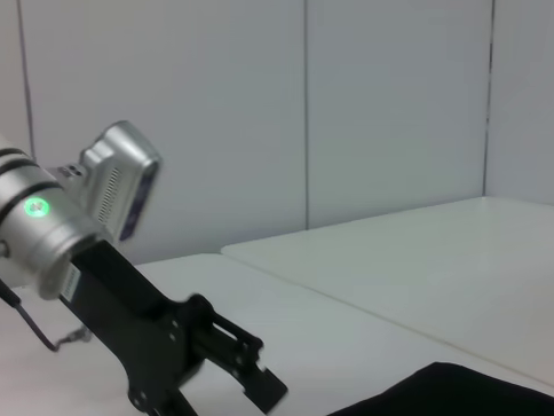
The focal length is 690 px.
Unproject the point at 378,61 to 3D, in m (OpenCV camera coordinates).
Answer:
(0.158, -0.229, 1.076)

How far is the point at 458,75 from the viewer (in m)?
1.166

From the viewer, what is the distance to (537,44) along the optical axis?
112.2 centimetres

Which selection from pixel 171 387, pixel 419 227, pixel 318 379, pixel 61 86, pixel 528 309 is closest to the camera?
pixel 171 387

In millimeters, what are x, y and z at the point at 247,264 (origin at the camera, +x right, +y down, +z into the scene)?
(-37, 71, 873)

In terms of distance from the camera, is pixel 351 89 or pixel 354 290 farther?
pixel 351 89

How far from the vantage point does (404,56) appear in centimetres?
110.1

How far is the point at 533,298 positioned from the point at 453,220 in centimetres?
37.2

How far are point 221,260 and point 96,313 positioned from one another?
476mm

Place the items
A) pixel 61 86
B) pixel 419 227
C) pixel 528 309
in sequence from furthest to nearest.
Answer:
pixel 419 227
pixel 61 86
pixel 528 309

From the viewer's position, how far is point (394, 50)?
1.088 meters

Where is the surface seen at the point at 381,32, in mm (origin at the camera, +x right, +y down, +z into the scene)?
(162, -272, 1070)

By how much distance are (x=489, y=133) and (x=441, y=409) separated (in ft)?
2.721

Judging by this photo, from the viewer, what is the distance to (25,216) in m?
0.427

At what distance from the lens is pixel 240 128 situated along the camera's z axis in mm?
974

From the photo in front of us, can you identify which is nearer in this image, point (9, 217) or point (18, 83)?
point (9, 217)

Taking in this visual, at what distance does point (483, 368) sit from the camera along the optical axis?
0.559 metres

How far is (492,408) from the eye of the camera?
485 millimetres

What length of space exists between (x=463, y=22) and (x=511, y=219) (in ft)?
1.106

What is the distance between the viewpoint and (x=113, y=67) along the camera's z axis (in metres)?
0.868

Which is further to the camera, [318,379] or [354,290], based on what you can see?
[354,290]

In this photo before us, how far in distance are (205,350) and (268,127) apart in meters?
0.632

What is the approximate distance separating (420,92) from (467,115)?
11.7 cm
